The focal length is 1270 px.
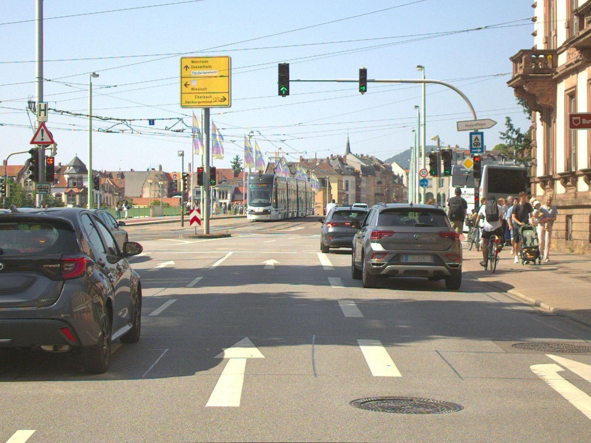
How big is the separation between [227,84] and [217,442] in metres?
49.7

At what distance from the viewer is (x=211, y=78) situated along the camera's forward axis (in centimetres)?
5705

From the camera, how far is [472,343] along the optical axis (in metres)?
13.9

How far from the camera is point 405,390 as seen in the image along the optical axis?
10.1 metres

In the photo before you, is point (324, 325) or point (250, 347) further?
point (324, 325)

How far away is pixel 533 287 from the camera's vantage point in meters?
23.1

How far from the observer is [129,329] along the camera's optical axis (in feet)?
40.8

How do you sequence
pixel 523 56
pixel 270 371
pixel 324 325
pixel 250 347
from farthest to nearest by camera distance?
pixel 523 56 → pixel 324 325 → pixel 250 347 → pixel 270 371

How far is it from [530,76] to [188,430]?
109 ft

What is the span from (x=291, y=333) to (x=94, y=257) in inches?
170

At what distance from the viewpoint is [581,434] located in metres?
8.45

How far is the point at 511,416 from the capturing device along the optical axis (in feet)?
29.2

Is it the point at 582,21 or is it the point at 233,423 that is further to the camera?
the point at 582,21

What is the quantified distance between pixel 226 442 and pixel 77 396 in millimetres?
2461

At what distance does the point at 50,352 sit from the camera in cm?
1040

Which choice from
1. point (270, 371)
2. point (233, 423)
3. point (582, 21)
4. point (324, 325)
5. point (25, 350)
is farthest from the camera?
point (582, 21)

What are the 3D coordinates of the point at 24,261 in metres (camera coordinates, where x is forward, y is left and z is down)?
(10.24, 2.20, 0.32)

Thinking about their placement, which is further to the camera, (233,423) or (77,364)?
(77,364)

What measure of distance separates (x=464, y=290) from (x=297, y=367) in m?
11.3

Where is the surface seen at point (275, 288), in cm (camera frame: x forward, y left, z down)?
(2198, 34, 115)

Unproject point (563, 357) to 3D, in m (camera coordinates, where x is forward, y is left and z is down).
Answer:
(12.80, -2.70, 1.36)

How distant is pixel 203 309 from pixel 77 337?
778 centimetres

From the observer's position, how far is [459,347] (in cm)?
1351
